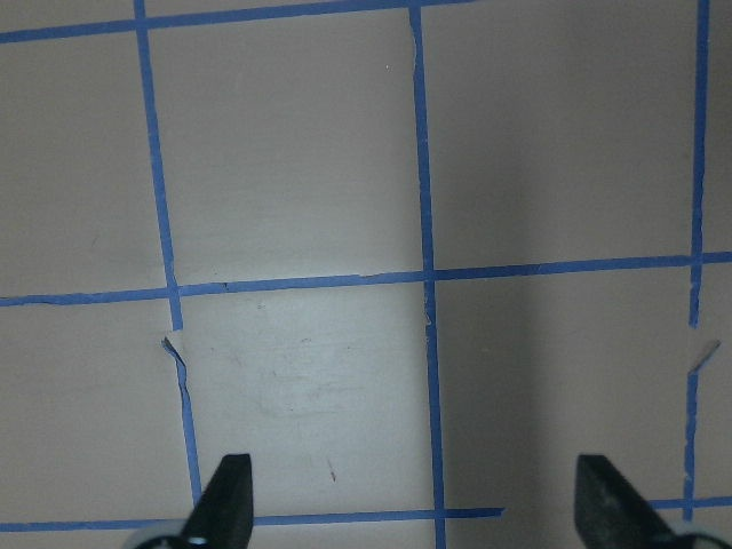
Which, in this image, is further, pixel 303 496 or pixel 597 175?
pixel 303 496

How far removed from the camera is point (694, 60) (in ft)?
1.484

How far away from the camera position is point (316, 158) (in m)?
0.478

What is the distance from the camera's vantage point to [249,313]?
0.504 metres

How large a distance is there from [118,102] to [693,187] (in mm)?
521

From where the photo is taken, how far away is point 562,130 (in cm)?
46.6

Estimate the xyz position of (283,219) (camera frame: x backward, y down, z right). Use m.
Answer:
(-0.488, -0.050, -0.081)

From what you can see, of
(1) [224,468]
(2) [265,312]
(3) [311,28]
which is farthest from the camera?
(2) [265,312]

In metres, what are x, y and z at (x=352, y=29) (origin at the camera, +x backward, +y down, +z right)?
(-0.459, -0.212, -0.016)

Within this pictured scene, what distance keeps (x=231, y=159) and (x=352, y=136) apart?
4.42 inches

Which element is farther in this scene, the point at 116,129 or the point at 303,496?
the point at 303,496

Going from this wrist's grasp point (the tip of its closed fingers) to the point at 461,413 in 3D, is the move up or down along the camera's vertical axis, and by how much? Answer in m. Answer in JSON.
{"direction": "down", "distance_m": 0.077}

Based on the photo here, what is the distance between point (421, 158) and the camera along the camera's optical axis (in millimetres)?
474

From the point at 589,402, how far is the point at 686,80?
300 mm

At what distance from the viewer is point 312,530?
21.11 inches

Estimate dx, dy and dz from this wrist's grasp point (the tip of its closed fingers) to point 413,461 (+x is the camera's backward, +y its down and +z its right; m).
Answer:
(-0.360, 0.126, 0.030)

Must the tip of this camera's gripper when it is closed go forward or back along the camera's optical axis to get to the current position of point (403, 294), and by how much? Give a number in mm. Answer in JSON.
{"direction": "forward", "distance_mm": 334}

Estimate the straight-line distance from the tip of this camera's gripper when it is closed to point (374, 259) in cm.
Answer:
33.8

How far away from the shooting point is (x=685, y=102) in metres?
0.458

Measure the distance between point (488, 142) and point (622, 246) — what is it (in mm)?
154

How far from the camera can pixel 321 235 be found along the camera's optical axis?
489 millimetres

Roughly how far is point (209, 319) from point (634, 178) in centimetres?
41.0

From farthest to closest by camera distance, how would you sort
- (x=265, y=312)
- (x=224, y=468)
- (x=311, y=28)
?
(x=265, y=312) → (x=311, y=28) → (x=224, y=468)

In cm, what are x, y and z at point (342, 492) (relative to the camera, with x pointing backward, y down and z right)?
(-52.8, 21.9, -2.9)

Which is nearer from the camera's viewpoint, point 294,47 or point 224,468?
point 224,468

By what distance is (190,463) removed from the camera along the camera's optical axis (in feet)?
1.739

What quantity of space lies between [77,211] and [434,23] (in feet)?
1.203
